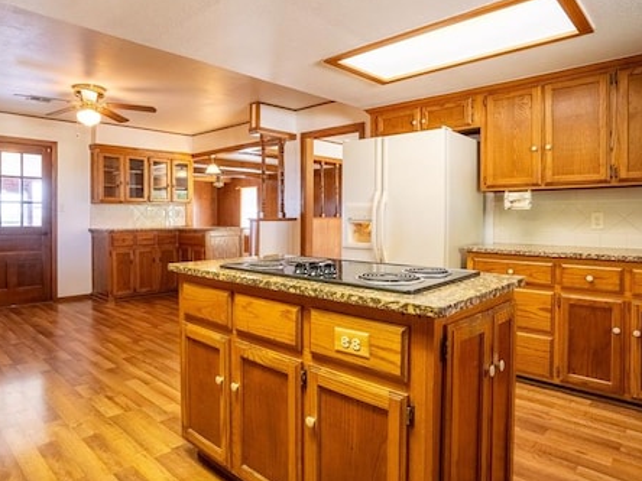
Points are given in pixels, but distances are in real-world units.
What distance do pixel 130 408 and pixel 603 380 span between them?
9.33ft

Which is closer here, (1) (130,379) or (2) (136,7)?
(2) (136,7)

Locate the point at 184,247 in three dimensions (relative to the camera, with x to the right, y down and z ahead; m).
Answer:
(-1.96, 0.10, 6.01)

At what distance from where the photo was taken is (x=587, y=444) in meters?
2.32

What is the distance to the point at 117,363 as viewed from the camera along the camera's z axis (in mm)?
3237

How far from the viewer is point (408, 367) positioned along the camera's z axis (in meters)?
1.23

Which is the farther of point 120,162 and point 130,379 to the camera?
point 120,162

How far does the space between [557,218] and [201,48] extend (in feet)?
9.26

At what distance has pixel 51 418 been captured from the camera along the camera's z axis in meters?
2.35

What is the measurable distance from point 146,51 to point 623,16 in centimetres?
293

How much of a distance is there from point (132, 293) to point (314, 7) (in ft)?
15.6

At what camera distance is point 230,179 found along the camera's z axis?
38.8 feet

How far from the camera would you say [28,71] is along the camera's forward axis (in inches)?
135

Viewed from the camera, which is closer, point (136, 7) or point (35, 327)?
point (136, 7)

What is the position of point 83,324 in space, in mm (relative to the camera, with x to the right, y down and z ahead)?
(-2475, 868, 4336)

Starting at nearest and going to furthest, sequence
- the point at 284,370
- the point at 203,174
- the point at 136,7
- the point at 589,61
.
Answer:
the point at 284,370 < the point at 136,7 < the point at 589,61 < the point at 203,174

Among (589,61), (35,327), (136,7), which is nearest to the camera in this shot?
(136,7)

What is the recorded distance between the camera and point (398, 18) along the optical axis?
2159 mm

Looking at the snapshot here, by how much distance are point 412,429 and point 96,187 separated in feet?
18.4

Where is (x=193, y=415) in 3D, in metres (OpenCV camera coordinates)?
(-0.59, 0.79, 1.96)

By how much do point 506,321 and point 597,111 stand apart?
2.05 metres

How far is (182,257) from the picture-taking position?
606cm

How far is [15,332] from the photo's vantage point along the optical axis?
395cm
